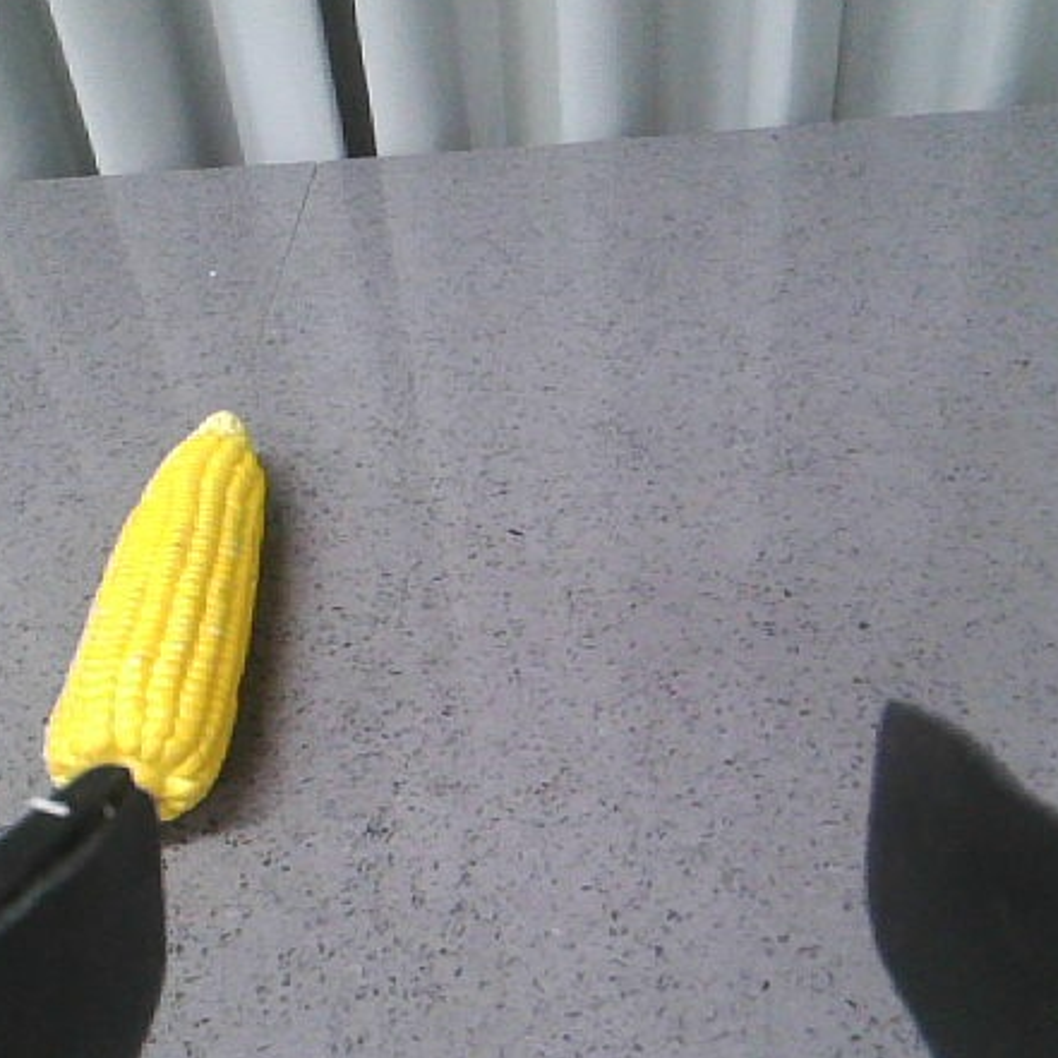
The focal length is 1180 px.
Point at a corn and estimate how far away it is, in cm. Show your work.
Position in the image: (152, 689)
Edge pixels: (102, 585), (248, 633)
Span in pixels = √((248 - 102)² + (633 - 585)²) = 154 px
Physical span ≈ 4.6 cm
Distance = focal length · physical span / span in pixels = 1180 · 4.6 / 154 = 35.2 cm
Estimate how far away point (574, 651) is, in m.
0.388
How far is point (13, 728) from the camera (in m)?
0.383
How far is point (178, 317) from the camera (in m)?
0.584
